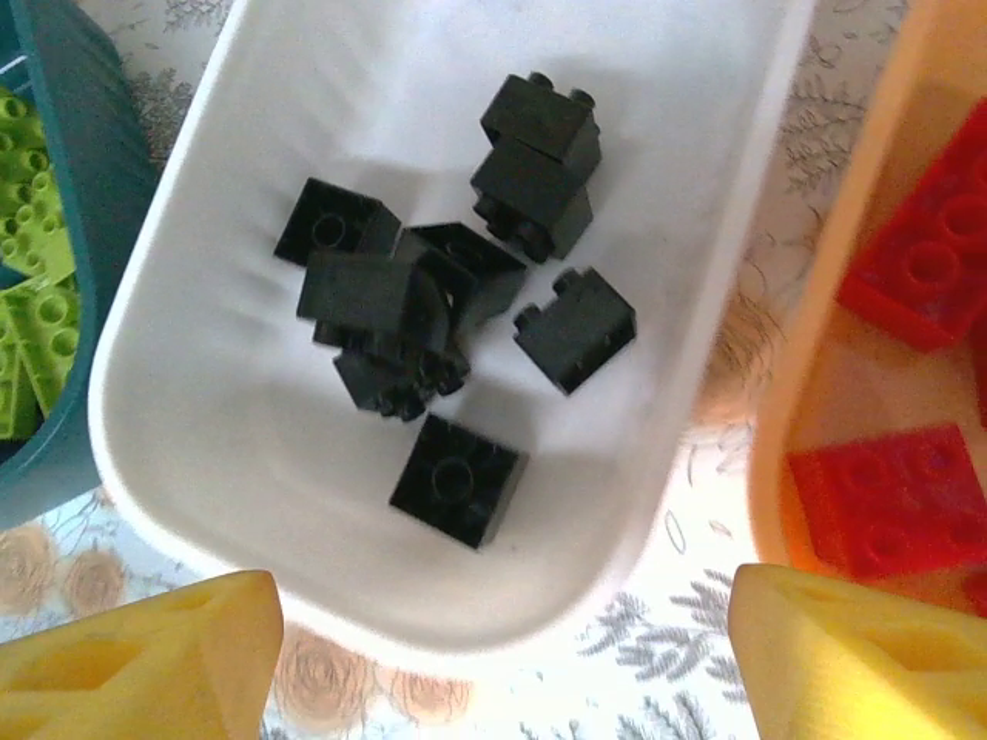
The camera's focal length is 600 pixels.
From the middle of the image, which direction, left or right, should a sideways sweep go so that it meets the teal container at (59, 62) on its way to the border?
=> left
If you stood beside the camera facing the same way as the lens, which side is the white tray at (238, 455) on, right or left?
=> left
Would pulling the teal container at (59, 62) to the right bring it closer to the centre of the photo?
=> yes
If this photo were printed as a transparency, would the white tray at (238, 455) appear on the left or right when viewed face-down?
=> right
